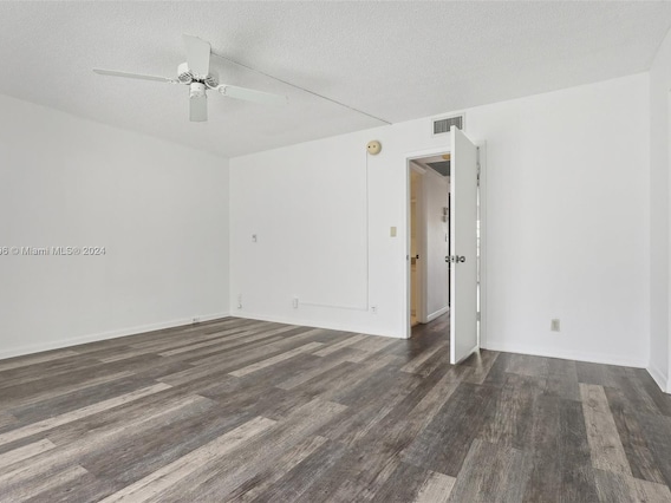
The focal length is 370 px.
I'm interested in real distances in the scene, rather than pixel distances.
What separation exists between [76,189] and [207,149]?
1.84 m

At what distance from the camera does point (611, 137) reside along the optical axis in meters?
3.26

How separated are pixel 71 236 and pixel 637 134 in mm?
5655

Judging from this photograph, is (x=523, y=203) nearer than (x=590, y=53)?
No

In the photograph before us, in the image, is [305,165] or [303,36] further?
[305,165]

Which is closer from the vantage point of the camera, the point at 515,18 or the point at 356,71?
the point at 515,18

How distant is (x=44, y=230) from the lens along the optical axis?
390 cm

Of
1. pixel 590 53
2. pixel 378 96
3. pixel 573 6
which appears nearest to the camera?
pixel 573 6

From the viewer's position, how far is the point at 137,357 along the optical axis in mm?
3616

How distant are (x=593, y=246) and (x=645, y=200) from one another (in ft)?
1.72

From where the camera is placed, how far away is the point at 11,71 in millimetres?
3057

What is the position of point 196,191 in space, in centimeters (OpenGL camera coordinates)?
(-205, 88, -544)

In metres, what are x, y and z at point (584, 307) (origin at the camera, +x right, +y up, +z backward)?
(2.24, -0.51, -3.36)

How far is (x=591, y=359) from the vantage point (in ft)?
10.9

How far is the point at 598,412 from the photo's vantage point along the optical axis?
7.58ft

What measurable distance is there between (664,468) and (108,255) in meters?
5.13

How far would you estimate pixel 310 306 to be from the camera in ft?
16.7

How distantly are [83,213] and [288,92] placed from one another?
276cm

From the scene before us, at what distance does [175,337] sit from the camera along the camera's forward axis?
4.47 metres

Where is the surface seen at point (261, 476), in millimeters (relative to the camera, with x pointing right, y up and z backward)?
(-333, -1016, -1668)

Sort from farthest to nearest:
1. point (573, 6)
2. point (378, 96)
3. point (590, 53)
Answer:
point (378, 96)
point (590, 53)
point (573, 6)

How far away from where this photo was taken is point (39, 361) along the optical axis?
3475 millimetres

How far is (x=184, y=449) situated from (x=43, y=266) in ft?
10.4
